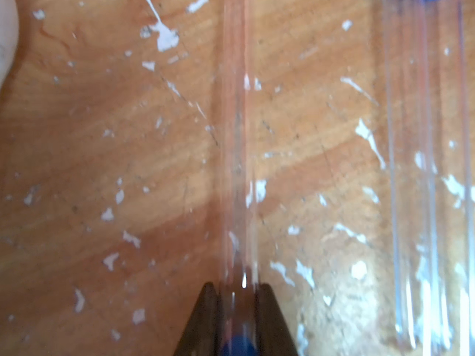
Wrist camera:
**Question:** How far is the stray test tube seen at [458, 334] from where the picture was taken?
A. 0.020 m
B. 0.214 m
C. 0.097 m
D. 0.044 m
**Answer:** C.

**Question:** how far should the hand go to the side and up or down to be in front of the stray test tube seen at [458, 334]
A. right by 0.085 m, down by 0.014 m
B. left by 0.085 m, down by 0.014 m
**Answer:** A.

